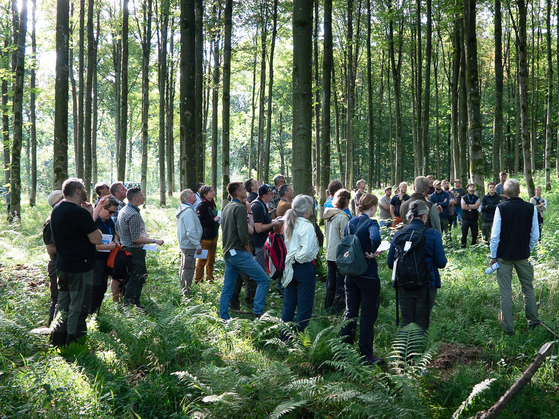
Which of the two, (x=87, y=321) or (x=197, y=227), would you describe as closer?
(x=87, y=321)

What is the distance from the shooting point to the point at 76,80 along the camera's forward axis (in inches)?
1380

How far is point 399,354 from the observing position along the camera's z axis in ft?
14.1

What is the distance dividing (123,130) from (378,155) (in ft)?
100.0

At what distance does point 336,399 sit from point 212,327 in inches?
99.9

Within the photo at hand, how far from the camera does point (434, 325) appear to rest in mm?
4641

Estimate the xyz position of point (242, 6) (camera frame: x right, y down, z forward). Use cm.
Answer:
(-179, -1031, 2184)

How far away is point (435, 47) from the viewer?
88.1 feet

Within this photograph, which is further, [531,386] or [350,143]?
[350,143]

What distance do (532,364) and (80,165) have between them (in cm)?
1879

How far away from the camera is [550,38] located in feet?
65.3

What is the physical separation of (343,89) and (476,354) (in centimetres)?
2558

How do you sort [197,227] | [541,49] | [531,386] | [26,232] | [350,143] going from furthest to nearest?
[541,49] → [350,143] → [26,232] → [197,227] → [531,386]

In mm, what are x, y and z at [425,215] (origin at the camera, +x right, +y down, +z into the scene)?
(1718, 64, 4844)

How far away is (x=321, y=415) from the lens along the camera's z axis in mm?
3941

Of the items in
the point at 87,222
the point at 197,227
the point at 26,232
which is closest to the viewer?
the point at 87,222

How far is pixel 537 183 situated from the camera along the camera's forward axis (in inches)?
916

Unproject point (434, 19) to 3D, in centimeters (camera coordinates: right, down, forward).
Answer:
(802, -985, 2136)

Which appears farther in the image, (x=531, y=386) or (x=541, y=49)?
(x=541, y=49)

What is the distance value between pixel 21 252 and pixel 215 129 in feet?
37.3

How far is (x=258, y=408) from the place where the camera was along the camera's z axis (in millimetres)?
3975

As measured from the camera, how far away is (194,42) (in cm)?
973

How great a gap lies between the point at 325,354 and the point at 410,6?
20.8m
